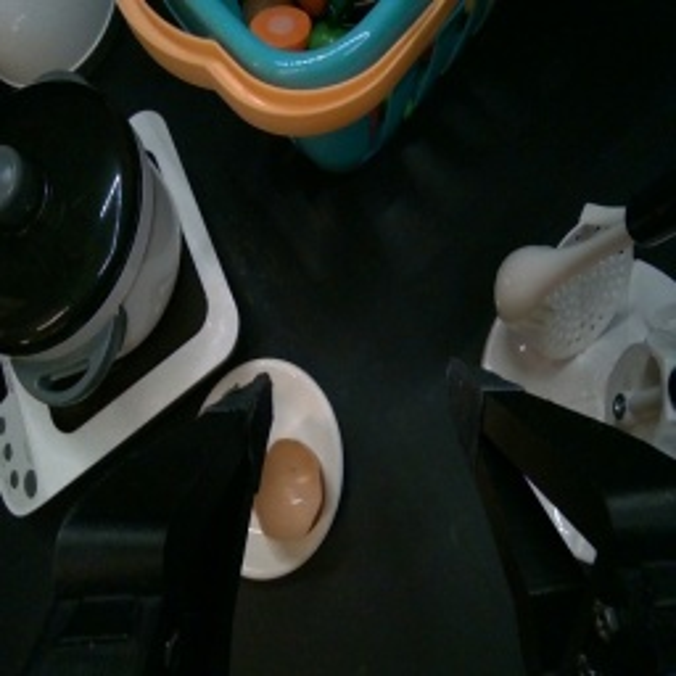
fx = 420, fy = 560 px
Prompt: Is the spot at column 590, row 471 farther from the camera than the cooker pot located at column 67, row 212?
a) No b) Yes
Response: a

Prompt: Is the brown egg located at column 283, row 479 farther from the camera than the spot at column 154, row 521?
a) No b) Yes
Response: b

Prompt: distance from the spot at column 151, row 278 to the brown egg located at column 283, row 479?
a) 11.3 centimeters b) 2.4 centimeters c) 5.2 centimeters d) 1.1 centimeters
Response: a

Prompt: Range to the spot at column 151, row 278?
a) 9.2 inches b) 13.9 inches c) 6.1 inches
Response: a

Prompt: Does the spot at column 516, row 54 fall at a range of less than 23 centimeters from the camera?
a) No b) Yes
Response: a

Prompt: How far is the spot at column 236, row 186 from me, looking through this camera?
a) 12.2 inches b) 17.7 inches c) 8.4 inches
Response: a

